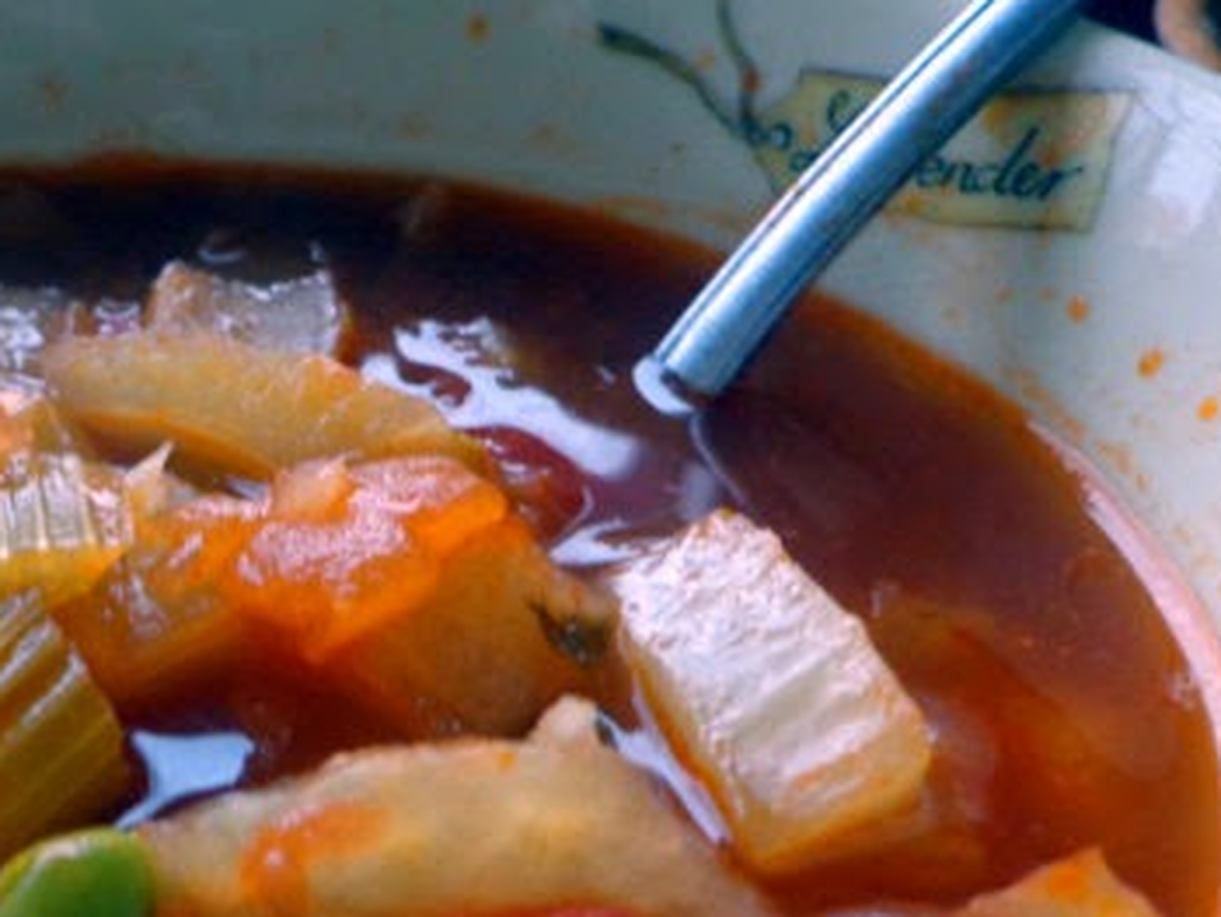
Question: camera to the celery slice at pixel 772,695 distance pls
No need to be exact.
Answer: approximately 0.19 metres

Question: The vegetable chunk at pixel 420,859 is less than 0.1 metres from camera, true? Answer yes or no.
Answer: no

